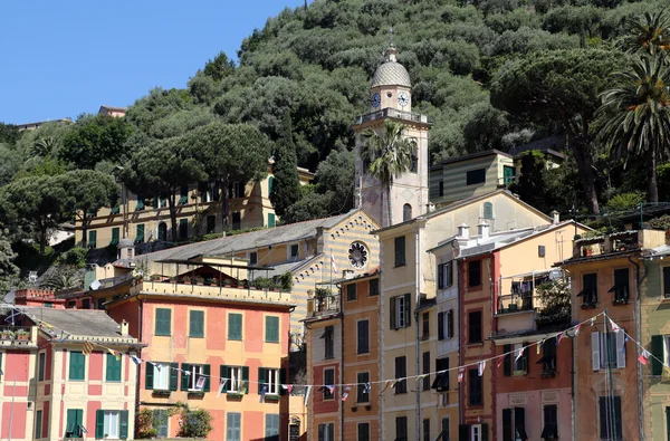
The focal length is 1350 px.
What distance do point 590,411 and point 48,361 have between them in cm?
3000

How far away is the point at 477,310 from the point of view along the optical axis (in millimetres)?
66438

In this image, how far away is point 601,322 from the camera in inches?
2323

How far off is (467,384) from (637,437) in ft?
38.0

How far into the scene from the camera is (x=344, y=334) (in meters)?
77.8

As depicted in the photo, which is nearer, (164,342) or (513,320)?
(513,320)

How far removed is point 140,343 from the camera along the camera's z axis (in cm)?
7538

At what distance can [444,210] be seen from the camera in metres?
76.0

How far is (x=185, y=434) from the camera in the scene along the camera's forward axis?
76312mm

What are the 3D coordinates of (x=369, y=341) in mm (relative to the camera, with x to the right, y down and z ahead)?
(1913, 6774, 75625)

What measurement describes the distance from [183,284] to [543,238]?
887 inches

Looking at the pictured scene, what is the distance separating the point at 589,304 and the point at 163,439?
2680 cm

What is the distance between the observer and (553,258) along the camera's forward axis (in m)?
68.3

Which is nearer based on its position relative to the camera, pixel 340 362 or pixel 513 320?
pixel 513 320

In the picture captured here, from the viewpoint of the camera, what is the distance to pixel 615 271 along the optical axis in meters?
59.0

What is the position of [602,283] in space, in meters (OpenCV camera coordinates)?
(11.79, 2.76, 59.38)

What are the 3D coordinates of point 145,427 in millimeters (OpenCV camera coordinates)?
(-10552, 11517, 75062)

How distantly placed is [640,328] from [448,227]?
64.3 ft

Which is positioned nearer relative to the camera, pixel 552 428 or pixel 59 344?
pixel 552 428

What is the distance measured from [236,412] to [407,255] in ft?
47.7

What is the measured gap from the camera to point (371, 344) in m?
75.4
